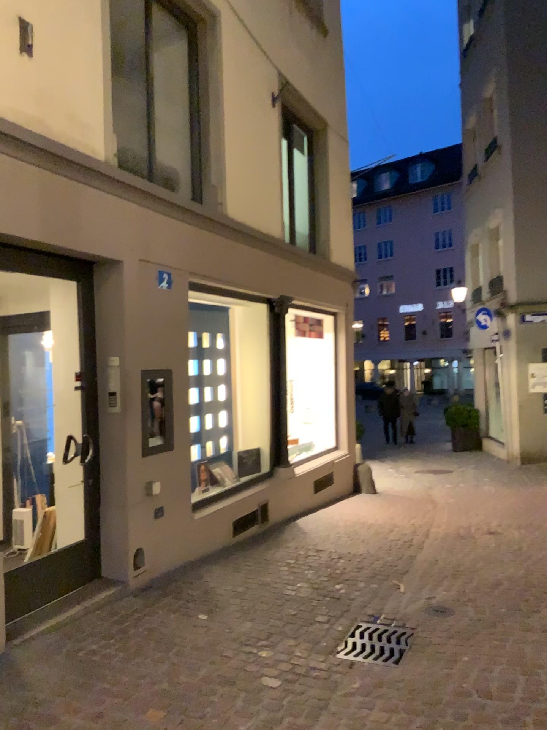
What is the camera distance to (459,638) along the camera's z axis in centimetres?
354

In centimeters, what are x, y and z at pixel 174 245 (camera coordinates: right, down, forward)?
(-80, -91, 488)

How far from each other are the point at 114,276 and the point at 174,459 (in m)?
1.54

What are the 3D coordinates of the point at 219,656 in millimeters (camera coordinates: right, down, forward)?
(-287, 1621, 3266)

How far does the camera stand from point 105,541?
438 centimetres

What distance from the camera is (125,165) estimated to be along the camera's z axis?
4.35 meters

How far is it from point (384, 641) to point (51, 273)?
3.13 meters

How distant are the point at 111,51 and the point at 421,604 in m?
4.44

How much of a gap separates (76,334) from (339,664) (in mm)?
2964

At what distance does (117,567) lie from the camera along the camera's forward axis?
434 cm

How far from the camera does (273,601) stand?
4.18 metres

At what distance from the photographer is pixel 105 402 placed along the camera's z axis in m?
4.36

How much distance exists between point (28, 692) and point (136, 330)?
2533mm

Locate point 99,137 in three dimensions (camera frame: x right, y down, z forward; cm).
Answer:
(-119, -152, 416)

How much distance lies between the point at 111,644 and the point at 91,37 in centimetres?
389

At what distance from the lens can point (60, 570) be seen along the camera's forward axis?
4035 mm

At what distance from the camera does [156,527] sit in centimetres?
469

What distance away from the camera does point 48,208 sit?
12.2 feet
